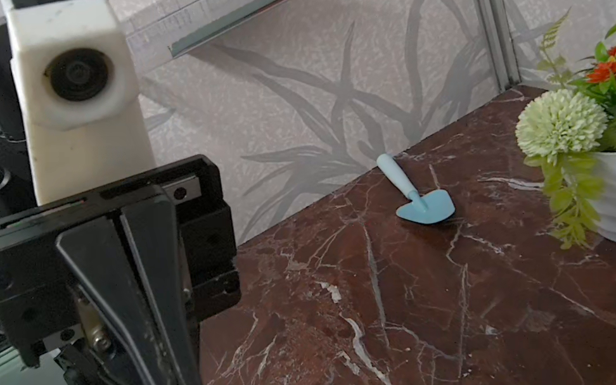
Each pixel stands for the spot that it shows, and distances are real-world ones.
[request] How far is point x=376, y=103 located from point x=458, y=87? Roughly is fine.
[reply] ~169 mm
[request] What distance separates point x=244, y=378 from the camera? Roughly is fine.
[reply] The camera is 521 mm from point x=244, y=378.
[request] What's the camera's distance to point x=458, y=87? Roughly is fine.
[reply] Its depth is about 887 mm.
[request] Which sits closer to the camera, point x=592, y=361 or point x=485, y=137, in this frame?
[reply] Point x=592, y=361 is closest.
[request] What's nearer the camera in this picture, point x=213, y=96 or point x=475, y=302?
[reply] Point x=475, y=302 is closest.
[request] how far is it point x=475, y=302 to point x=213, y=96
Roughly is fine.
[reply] That's roughly 496 mm.
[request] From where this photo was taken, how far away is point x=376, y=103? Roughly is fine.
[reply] Estimated at 844 mm.
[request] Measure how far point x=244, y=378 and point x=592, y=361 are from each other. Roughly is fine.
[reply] Estimated: 337 mm.
